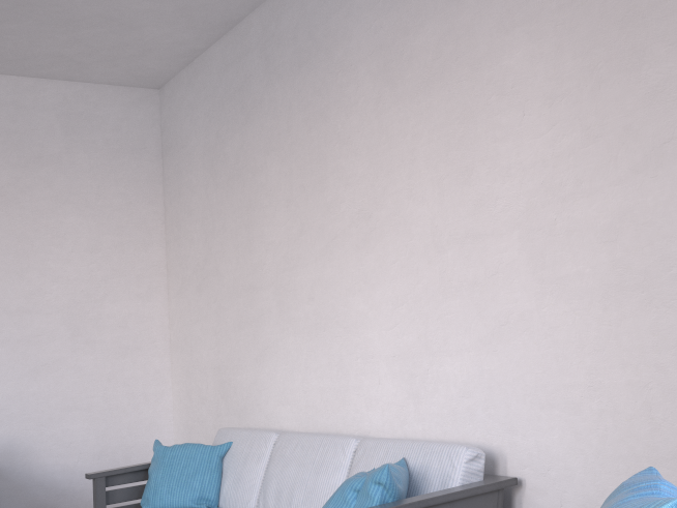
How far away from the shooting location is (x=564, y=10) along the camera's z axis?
2897 millimetres

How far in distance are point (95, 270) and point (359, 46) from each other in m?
2.50

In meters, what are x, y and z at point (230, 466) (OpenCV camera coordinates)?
(-0.51, 1.00, 4.33)

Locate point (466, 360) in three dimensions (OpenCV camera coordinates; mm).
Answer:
(452, 378, 3292)

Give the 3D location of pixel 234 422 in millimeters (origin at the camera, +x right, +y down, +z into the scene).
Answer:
(-562, 910, 4932)

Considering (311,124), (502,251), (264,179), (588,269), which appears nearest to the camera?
(588,269)

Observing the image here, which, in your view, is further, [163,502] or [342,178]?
[163,502]

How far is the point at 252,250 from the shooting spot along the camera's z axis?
15.6 ft

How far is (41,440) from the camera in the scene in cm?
527

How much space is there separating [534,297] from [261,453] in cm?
170

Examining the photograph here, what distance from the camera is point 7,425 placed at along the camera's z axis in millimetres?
5178

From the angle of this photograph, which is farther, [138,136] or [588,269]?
[138,136]

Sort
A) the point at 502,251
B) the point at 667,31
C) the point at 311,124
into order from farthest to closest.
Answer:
the point at 311,124
the point at 502,251
the point at 667,31

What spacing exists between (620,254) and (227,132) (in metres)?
2.81

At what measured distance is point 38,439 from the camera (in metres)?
5.26

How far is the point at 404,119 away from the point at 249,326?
1.64m

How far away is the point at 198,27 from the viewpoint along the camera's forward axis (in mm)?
4930

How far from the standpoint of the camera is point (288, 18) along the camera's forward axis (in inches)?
175

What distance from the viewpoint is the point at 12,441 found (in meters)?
5.18

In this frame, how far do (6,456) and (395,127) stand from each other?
3076 millimetres

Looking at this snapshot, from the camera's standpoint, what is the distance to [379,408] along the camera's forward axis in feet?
12.3

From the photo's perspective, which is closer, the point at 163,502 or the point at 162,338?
the point at 163,502

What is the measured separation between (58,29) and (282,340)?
2049mm
